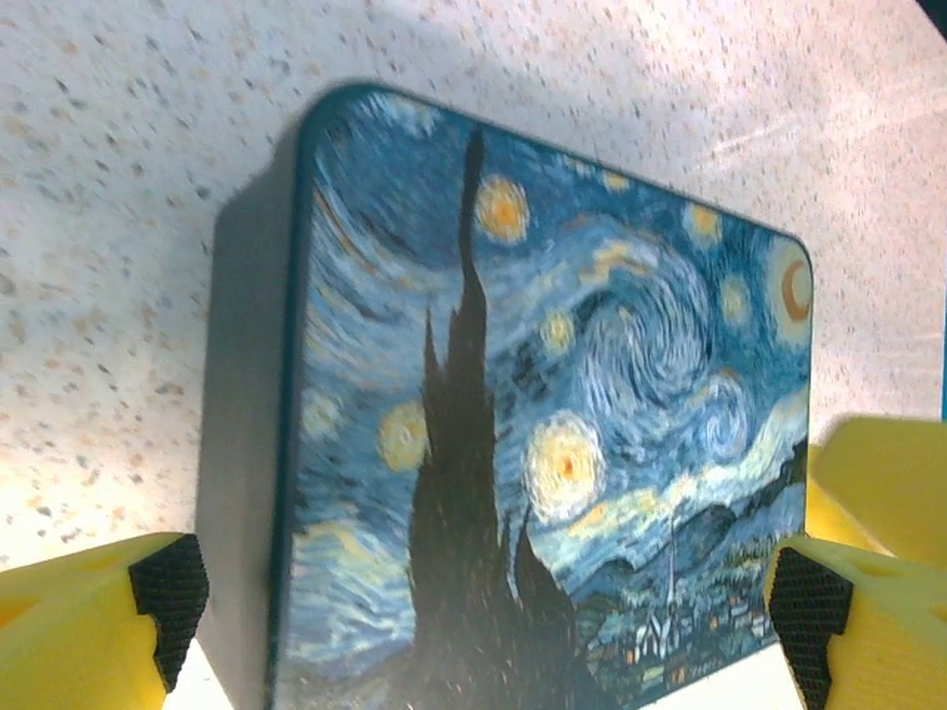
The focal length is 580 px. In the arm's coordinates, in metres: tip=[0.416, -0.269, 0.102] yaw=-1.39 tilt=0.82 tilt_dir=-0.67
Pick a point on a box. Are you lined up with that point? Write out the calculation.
Box: pixel (548, 414)
Spot straight below the gripper: (435, 546)
Gap right in the image ≈ 0.026 m
Gap up in the image ≈ 0.023 m
Image right, in the arm's axes = (cos(yaw), sin(yaw)) = (cos(-1.39), sin(-1.39)) = (0.180, -0.984)
Image up, in the arm's axes = (-sin(yaw), cos(yaw)) = (0.984, 0.180)
Move = gap right · image right + gap up · image up = 0.026 · (0.180, -0.984) + 0.023 · (0.984, 0.180) = (0.027, -0.021) m
Target = tip + move = (0.416, -0.269) + (0.027, -0.021) = (0.443, -0.290) m
Distance to move = √(0.027² + (-0.021)²) = 0.034 m
Lined up (within 0.02 m)? 0.034 ≥ 0.02, so no
